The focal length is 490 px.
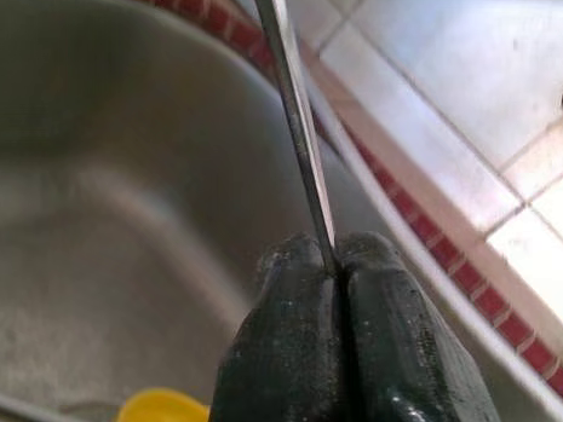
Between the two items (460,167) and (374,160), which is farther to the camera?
(460,167)

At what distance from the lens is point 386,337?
0.062m

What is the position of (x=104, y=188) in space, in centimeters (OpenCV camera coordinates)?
(-12.5, -1.6, 33.7)

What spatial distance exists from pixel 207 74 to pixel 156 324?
0.542 ft

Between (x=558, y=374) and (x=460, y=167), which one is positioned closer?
(x=558, y=374)

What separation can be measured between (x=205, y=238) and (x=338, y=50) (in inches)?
7.08

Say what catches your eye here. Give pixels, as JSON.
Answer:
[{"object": "thin metal spoon", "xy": [288, 75]}]

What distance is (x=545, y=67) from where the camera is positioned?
31.9 centimetres

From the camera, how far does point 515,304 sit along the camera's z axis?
1.075 ft

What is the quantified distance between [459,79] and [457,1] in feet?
0.172

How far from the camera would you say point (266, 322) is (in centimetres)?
6.6

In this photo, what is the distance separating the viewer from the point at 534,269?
0.342m

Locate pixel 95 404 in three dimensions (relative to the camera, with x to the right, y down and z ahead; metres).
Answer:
(-0.100, 0.104, 0.253)

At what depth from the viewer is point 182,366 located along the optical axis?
0.986 ft

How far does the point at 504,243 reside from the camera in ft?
1.145

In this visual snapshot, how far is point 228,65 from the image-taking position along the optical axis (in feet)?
1.021

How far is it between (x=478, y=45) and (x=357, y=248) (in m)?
0.303

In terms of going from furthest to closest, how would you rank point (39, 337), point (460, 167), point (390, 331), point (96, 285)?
1. point (460, 167)
2. point (96, 285)
3. point (39, 337)
4. point (390, 331)
